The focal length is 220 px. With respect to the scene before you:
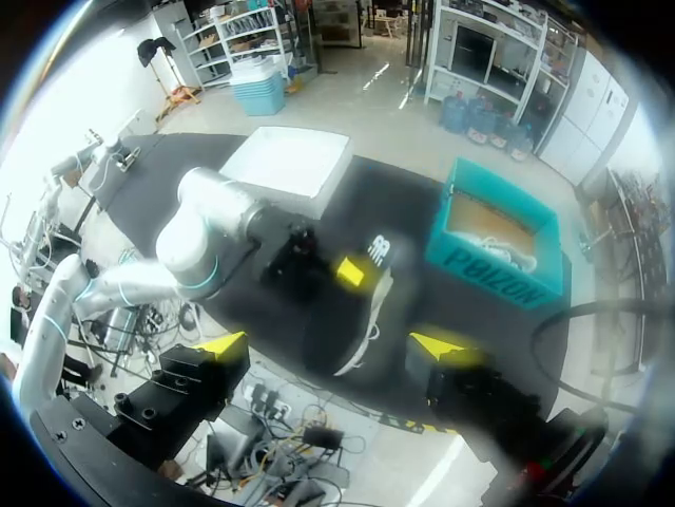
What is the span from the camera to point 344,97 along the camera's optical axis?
2.32 metres

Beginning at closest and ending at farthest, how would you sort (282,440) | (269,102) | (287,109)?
(282,440) < (269,102) < (287,109)

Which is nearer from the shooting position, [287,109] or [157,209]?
[157,209]

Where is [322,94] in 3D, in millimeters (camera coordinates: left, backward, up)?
(113, -2405, 2150)

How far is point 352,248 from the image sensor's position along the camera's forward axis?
23.53 inches

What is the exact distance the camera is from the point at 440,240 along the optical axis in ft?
1.50

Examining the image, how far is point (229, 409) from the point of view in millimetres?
911

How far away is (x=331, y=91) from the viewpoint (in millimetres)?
2426

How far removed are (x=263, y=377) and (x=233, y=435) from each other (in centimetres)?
38.8

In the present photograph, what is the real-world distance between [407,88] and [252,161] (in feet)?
9.87

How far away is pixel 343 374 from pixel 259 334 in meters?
0.23

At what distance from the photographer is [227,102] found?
105.90 inches

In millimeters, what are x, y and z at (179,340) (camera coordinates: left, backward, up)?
(1100, -1270, -615)

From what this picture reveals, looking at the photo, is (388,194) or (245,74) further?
(245,74)

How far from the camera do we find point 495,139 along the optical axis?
1.70 m

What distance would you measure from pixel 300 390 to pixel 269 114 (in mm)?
2792

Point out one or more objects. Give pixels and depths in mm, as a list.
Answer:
- insole [353,305]: 308 mm
- shoebox [500,247]: 458 mm

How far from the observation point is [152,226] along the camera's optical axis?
28.75 inches
